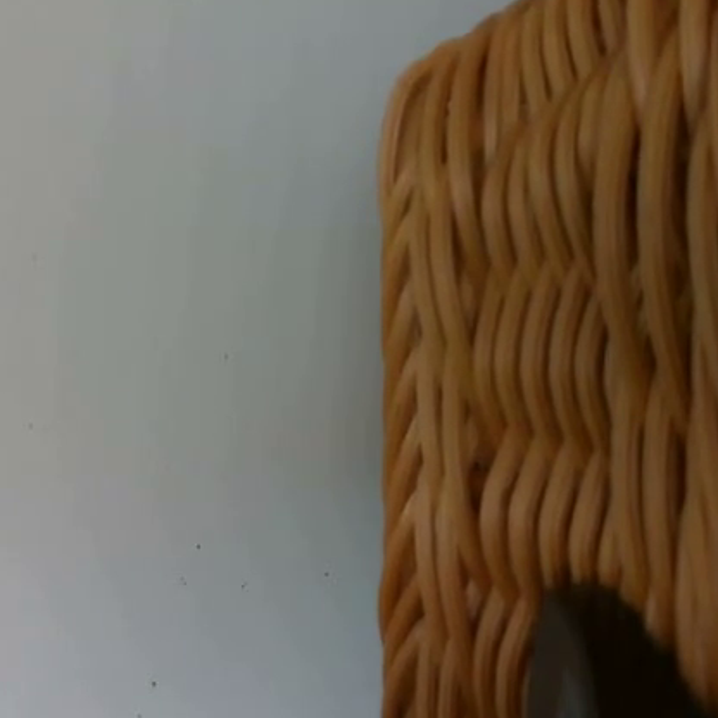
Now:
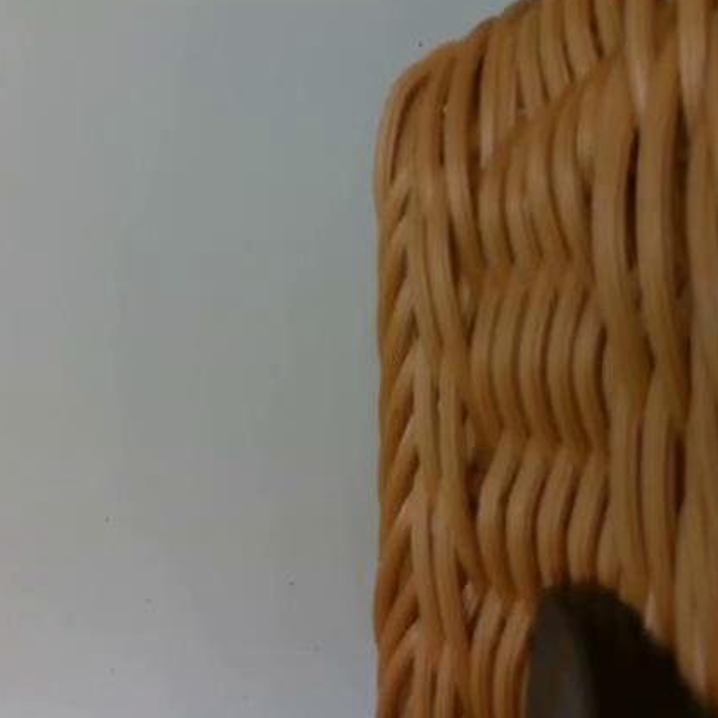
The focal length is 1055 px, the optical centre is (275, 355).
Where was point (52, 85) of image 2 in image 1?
out of view
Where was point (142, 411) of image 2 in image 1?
[68, 134]
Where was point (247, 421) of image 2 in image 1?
[185, 164]
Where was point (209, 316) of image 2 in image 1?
[150, 34]
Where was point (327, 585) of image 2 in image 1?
[254, 354]
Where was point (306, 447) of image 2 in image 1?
[245, 202]
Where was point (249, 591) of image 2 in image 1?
[173, 351]
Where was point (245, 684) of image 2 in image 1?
[163, 448]
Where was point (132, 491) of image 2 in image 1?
[52, 225]
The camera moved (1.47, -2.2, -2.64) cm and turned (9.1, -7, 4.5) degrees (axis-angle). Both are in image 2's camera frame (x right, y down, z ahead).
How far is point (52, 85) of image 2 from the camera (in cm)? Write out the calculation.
In image 1: out of view, so can't triangulate
Depth by eye: about 25.5 cm
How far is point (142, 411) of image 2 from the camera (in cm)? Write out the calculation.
In image 1: (68, 134)
Lens distortion: small
Without the rotation = (68, 134) rotated by (-9.1, 7, -4.5) degrees = (193, 318)
Disparity in y = 318 - 411 = -93 px
Pixels from centre = 318 - 355 = -37 px
Depth = (focal length * move down - pixels from centre * move ahead) / disparity = (1055 * (-2.2) - (-37) * (-2.64)) / (-93) = (-2321 - 97.68) / (-93) = -2418.68 / (-93) = 26.0 cm
